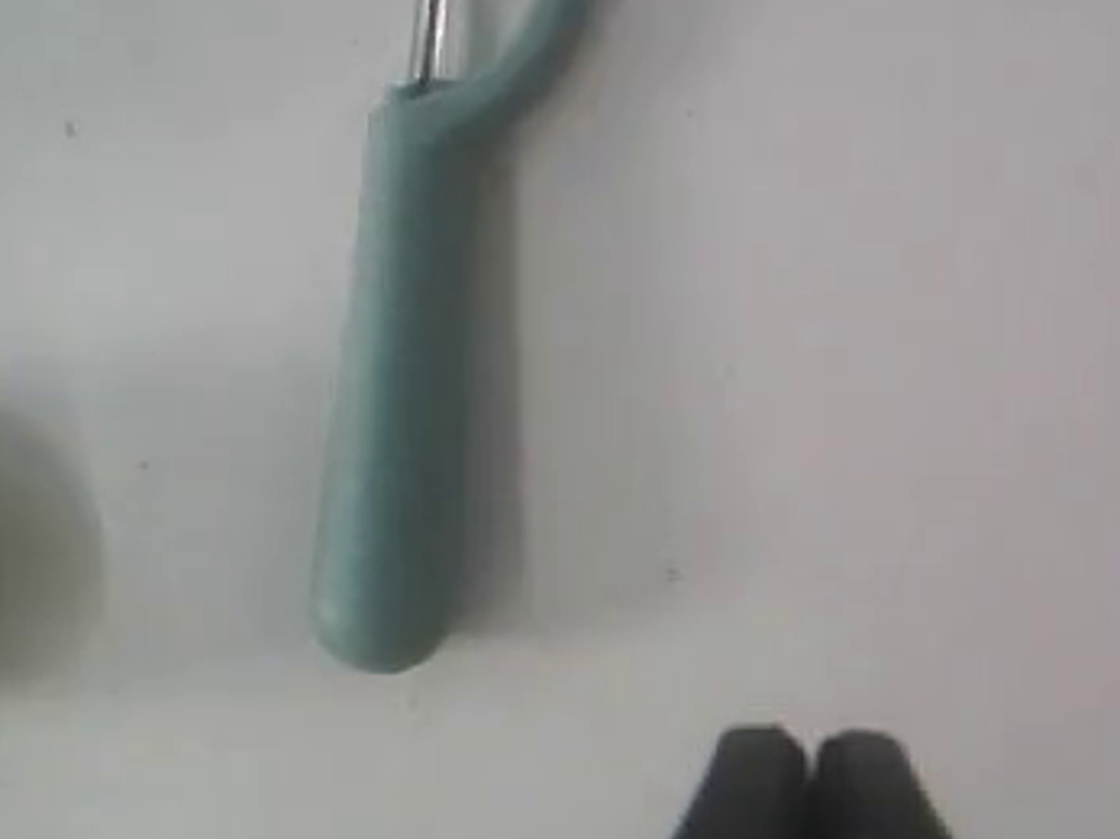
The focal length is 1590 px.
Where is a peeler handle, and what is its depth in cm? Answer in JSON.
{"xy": [392, 534], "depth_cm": 26.9}
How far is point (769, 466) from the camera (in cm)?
28.4
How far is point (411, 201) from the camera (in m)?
0.276
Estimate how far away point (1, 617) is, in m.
0.299
